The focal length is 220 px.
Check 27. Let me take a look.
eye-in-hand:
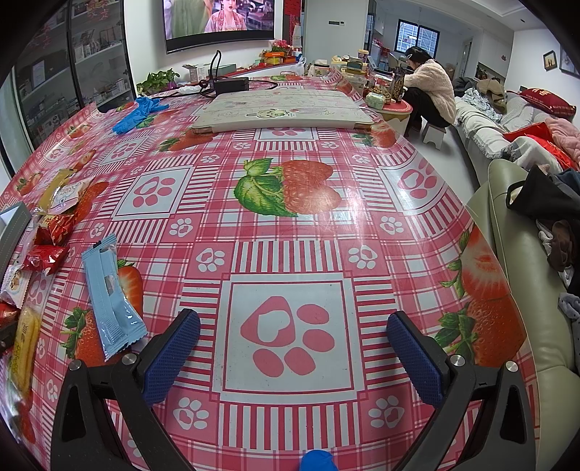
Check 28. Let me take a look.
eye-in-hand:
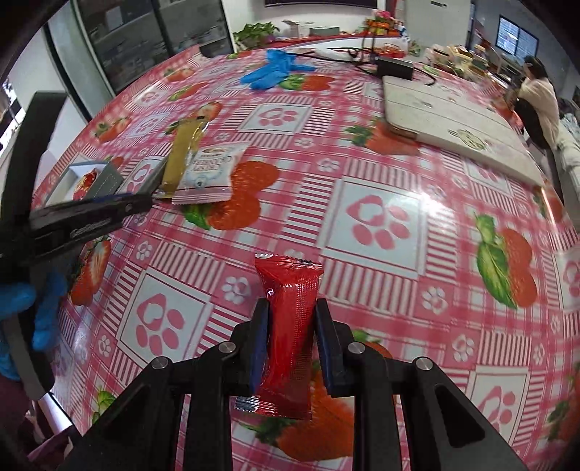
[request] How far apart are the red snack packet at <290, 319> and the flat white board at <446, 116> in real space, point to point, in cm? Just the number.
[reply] 30.0
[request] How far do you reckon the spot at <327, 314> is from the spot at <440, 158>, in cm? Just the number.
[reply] 19.8
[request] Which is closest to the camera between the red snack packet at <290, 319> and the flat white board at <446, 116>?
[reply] red snack packet
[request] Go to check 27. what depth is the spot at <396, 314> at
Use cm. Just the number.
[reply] 9.9
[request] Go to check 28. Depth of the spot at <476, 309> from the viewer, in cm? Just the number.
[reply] 11.2
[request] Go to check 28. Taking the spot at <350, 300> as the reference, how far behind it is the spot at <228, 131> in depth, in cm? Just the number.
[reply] 9.9
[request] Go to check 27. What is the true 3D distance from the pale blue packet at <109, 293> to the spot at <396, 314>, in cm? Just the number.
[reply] 15.9
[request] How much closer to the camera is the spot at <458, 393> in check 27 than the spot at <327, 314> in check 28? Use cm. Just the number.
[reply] 5.4
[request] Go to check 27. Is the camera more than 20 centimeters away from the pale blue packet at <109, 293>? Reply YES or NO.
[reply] NO
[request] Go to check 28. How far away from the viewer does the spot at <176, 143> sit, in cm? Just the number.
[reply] 18.5
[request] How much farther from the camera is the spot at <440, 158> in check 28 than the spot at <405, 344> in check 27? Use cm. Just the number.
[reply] 9.6
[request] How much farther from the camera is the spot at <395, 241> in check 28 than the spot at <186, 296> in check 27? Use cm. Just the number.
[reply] 2.3
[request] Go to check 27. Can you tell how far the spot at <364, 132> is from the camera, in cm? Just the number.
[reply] 25.8
